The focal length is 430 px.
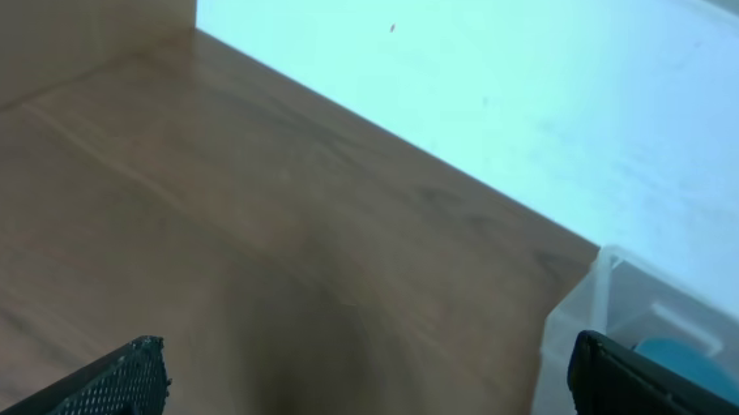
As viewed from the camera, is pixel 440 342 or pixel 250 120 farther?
pixel 250 120

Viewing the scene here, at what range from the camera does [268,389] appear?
0.400m

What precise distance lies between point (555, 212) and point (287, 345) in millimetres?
509

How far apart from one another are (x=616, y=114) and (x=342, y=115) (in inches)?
16.35

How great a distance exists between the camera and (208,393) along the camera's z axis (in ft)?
1.249

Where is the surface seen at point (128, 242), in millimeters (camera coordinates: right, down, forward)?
(-261, 37, 450)

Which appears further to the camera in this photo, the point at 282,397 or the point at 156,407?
the point at 282,397

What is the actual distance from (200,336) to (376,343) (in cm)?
18.4

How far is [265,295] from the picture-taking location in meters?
0.463

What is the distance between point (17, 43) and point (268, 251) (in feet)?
1.283

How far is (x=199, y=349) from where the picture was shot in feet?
1.321

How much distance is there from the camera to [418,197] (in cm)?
65.4

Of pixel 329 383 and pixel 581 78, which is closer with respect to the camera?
pixel 329 383

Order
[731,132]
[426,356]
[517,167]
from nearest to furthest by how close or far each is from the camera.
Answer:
[426,356]
[731,132]
[517,167]

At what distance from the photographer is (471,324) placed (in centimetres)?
52.7

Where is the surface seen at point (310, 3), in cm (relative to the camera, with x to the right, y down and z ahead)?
(-9.3, -31.8, 65.3)

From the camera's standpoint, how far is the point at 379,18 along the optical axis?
2.062ft

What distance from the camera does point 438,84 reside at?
0.659 metres

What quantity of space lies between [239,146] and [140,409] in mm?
551

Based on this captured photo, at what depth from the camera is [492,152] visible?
697mm

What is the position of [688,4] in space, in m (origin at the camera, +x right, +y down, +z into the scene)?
(0.368, -0.235, 0.493)

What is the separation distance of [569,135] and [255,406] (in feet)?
1.820

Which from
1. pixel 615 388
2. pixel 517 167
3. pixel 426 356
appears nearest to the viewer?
pixel 615 388
